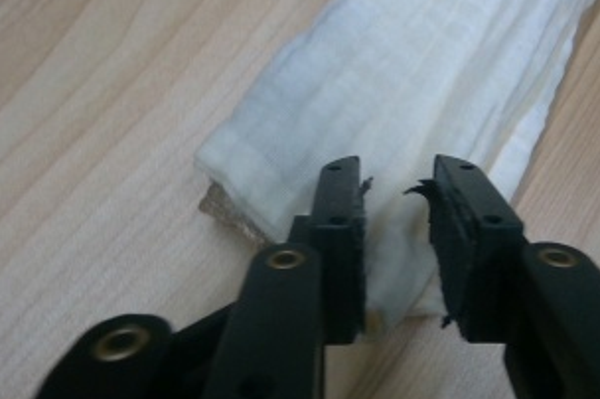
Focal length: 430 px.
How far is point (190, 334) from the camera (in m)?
0.06
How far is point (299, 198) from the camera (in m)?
0.10
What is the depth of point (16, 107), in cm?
12.1
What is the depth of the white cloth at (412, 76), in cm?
13.3
